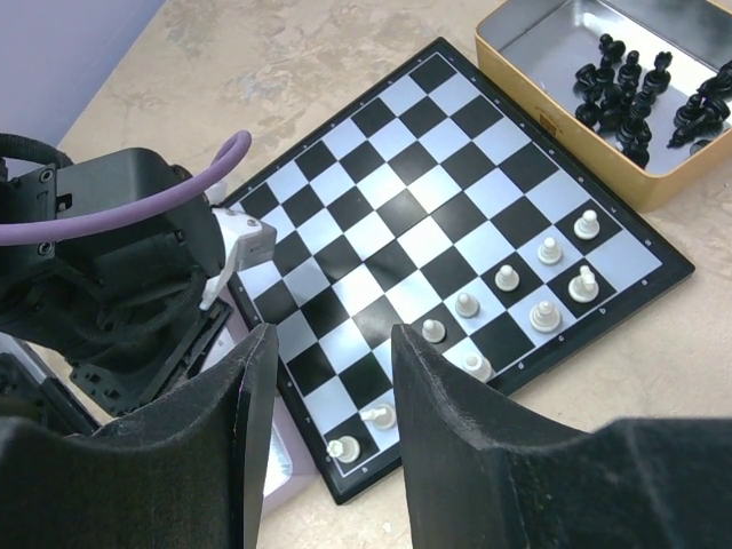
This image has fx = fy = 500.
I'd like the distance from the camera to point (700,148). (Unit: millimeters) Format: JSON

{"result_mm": 345}

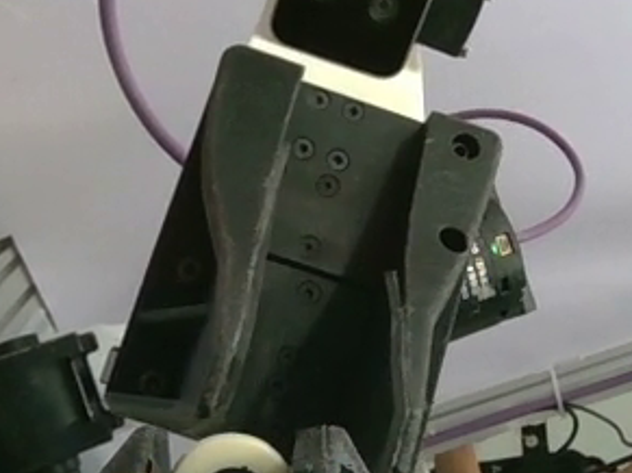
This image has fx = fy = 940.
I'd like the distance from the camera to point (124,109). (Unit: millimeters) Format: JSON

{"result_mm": 800}

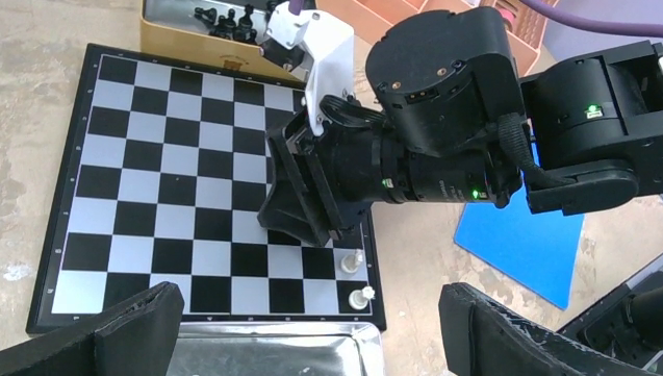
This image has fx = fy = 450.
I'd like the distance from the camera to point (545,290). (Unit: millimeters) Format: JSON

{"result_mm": 511}

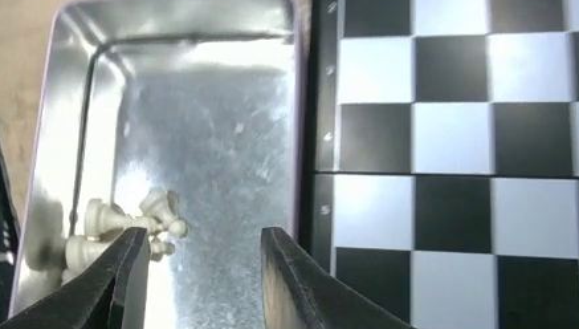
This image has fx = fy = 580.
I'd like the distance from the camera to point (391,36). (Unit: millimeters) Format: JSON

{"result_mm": 271}

